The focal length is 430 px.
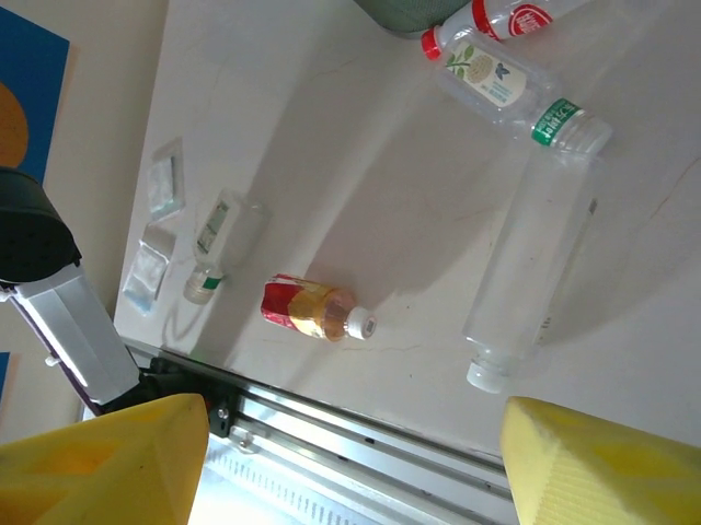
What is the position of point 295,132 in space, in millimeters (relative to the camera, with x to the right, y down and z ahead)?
(-71, -174, 577)

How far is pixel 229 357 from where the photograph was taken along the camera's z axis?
0.593 metres

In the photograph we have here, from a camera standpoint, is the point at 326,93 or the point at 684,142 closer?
the point at 684,142

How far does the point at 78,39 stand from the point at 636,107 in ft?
2.802

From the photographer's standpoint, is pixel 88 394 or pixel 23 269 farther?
pixel 88 394

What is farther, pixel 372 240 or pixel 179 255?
pixel 179 255

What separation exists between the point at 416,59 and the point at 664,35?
0.229m

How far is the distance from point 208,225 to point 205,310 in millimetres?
142

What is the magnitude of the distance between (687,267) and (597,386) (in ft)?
0.374

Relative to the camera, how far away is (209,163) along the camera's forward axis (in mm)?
676

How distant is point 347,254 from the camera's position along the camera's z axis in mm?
503

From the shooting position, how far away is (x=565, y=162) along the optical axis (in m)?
0.338

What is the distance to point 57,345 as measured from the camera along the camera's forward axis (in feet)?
1.361

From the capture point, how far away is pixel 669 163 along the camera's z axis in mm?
338

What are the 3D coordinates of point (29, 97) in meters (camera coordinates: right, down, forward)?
(-0.520, -0.269, 0.694)

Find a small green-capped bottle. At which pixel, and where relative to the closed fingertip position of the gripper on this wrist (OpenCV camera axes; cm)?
(219,246), offset (-16.8, -5.4, 46.3)

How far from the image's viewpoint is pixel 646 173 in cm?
34.6

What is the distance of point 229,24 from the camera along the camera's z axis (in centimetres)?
69.7
